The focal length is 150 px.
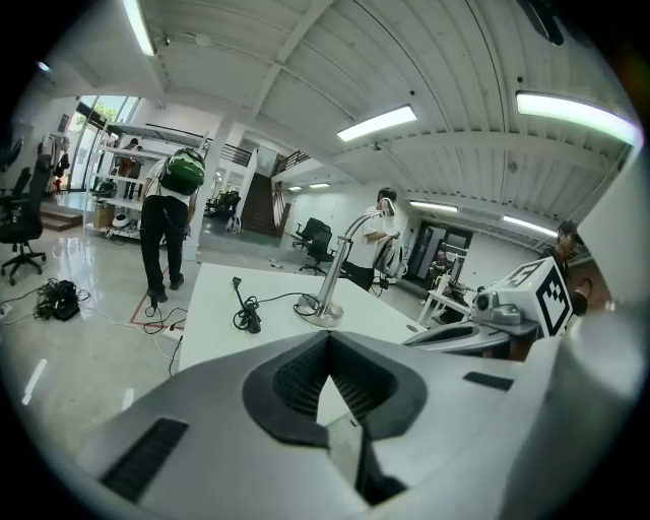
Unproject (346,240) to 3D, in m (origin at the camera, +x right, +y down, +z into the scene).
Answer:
(0.058, -0.052, 0.426)

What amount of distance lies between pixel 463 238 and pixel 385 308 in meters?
5.196

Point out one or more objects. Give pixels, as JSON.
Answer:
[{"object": "green backpack", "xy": [183, 173]}]

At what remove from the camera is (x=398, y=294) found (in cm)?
412.8

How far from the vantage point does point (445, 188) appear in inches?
107.21

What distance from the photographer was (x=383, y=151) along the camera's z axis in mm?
2205

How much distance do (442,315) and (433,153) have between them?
264.1 cm

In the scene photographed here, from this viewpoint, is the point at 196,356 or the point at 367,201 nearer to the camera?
the point at 196,356

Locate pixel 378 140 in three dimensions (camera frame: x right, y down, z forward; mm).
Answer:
(900, -2050, 2193)

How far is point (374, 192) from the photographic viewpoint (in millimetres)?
3678

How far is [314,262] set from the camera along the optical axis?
377.5cm

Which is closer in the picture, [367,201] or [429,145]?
[429,145]

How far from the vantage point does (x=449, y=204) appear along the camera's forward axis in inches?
113.19

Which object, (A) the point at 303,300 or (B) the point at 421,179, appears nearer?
(A) the point at 303,300

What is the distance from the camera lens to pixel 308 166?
4.076 meters

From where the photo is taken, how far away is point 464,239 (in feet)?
12.524

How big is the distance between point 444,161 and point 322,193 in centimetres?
381.6

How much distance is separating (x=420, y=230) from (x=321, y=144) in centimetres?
417.5
